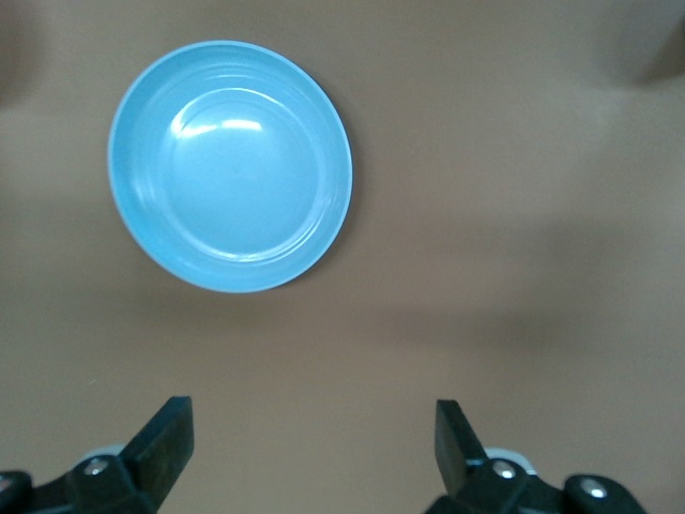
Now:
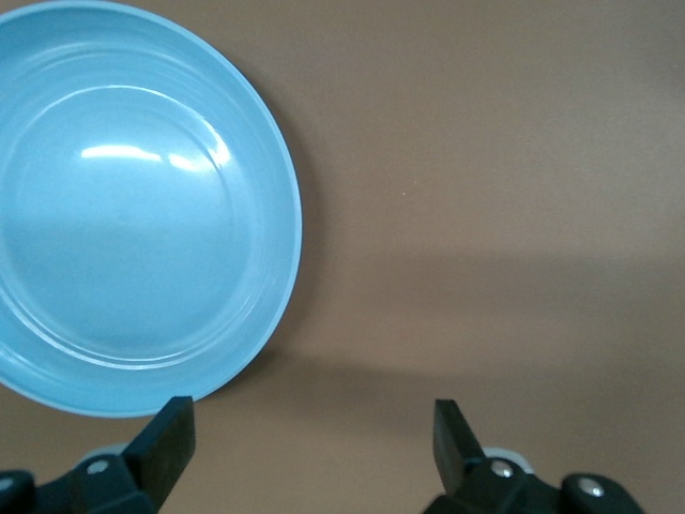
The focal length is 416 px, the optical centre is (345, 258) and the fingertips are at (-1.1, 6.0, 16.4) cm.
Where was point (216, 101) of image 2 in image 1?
[296, 96]
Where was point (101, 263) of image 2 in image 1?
[224, 201]
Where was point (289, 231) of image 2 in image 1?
[343, 177]
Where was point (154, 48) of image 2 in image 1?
[256, 65]
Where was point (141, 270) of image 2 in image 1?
[249, 204]
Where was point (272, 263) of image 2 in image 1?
[332, 197]
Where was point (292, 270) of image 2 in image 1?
[346, 200]
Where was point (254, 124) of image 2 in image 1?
[320, 111]
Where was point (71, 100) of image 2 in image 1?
[204, 98]
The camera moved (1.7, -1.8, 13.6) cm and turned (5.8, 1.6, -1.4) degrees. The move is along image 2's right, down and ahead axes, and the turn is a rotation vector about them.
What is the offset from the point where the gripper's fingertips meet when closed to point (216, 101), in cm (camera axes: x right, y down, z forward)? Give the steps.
Match in image 1: (296, 96)
Lens distortion: small
With the camera's turn undone = (296, 96) rotated by (-5.8, -1.6, 1.4) degrees = (289, 141)
Parallax in x = 289 - 216 = 73 px
Pixels from centre = 289 - 345 = -56 px
Depth = (focal length * move right - pixels from centre * move ahead) / parallax = (416 * 1.7 - (-56) * 13.6) / 73 = (707.2 - (-761.6)) / 73 = 1468.8 / 73 = 20.1 cm
Right of the camera = (x - centre x) * depth / focal length = (216 - 345) * 20.1 / 416 = -6.2 cm
Down from the camera = (y - centre y) * depth / focal length = (101 - 258) * 20.1 / 416 = -7.6 cm
Offset = (right, down, depth) - fingertips = (-6.2, -7.6, 20.1) - (-1.1, 6.0, 16.4) = (-5.1, -13.6, 3.7) cm
Between the fingers? no
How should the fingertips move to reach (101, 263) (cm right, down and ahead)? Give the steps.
Match in image 1: (224, 201)
Lens distortion: small
With the camera's turn undone = (224, 201) rotated by (-5.8, -1.6, 1.4) degrees = (213, 240)
Parallax in x = 213 - 101 = 112 px
Pixels from centre = 213 - 345 = -132 px
Depth = (focal length * move right - pixels from centre * move ahead) / parallax = (416 * 1.7 - (-132) * 13.6) / 112 = (707.2 - (-1795.2)) / 112 = 2502.4 / 112 = 22.3 cm
Right of the camera: about -13.2 cm
Down from the camera: about 0.3 cm
Offset = (right, down, depth) - fingertips = (-13.2, 0.3, 22.3) - (-1.1, 6.0, 16.4) = (-12.1, -5.7, 5.9) cm
Between the fingers? no
